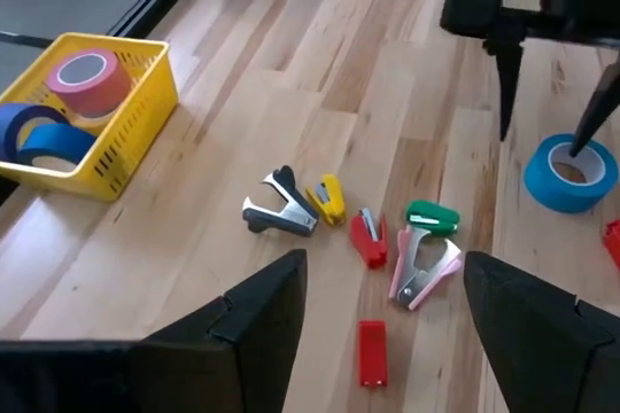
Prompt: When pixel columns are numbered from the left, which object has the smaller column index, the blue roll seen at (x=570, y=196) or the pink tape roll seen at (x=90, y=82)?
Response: The pink tape roll

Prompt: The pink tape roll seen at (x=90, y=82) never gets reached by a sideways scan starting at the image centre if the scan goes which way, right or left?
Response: Right

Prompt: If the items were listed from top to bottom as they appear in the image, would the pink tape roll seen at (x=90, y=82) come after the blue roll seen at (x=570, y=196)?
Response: No

